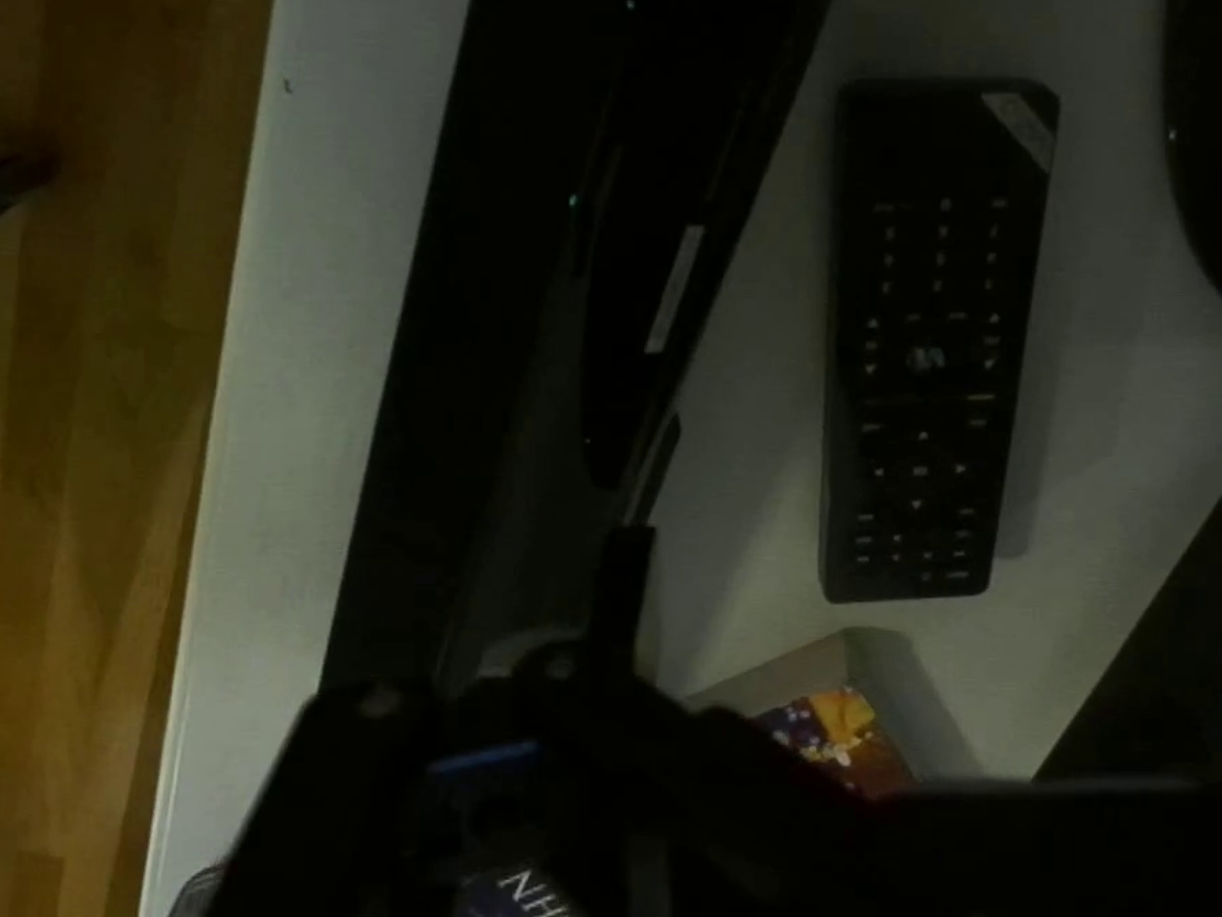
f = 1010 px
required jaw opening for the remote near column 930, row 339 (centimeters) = 5.5
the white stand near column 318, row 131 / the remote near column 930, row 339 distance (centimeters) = 16.8
